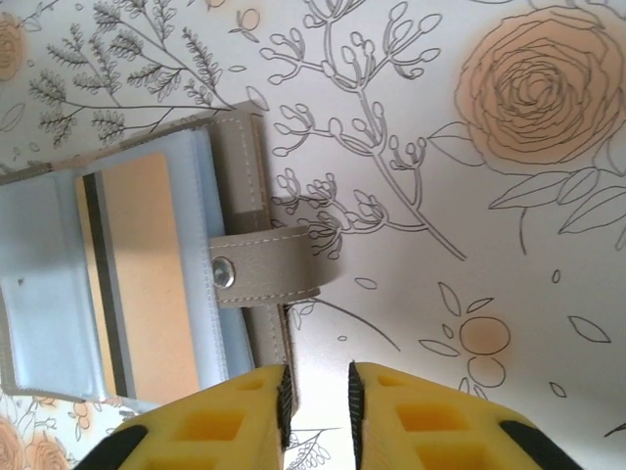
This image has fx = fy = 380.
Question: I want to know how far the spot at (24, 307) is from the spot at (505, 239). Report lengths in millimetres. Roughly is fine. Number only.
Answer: 195

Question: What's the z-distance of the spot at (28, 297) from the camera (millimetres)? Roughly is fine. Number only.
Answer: 167

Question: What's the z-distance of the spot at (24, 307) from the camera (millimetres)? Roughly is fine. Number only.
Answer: 169

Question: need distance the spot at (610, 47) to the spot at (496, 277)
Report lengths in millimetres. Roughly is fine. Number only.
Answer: 60

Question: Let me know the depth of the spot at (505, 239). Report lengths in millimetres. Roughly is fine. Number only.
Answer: 100

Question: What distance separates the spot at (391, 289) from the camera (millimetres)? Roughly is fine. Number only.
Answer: 113

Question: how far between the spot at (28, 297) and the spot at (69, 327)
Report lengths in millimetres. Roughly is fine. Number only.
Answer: 28

